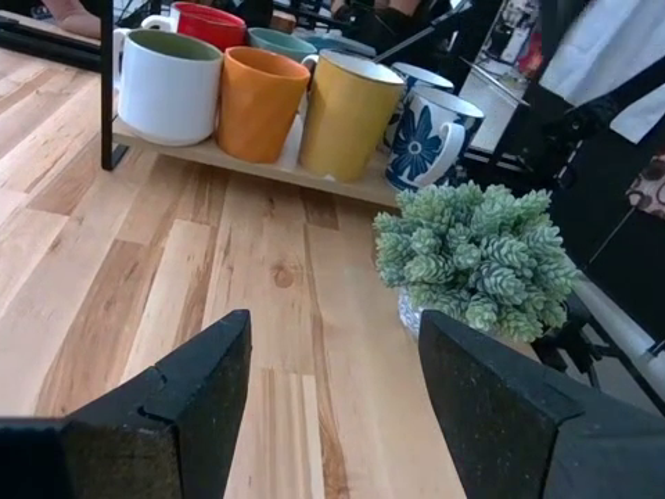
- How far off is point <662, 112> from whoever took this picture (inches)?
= 87.6
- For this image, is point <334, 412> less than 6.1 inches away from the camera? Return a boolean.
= false
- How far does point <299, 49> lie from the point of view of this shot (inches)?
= 21.4
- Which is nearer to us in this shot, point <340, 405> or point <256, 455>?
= point <256, 455>
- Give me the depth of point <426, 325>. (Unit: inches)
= 4.1
